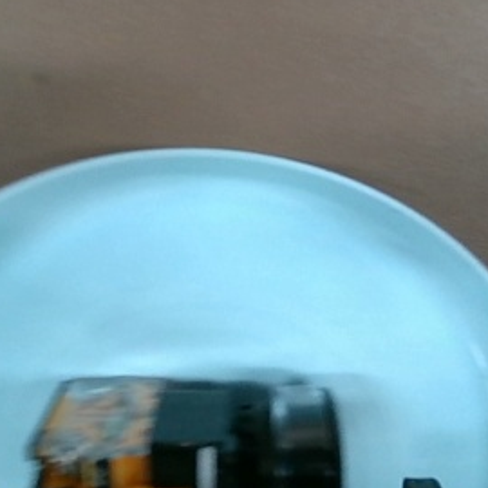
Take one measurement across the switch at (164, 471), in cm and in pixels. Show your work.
True size ≈ 6.5 cm
Edges: (34, 477), (341, 463)
Apparent size = √((341 − 34)² + (477 − 463)²) = 307 px
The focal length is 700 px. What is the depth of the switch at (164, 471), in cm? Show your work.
Depth = focal length × true size / apparent size = 700 × 6.5 / 307 = 14.8 cm
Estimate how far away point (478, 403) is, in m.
0.179
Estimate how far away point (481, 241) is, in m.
0.176
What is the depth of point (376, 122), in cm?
16.8
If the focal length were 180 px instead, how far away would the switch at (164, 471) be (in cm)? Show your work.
Depth = focal length × true size / apparent size = 180 × 6.5 / 307 = 3.8 cm
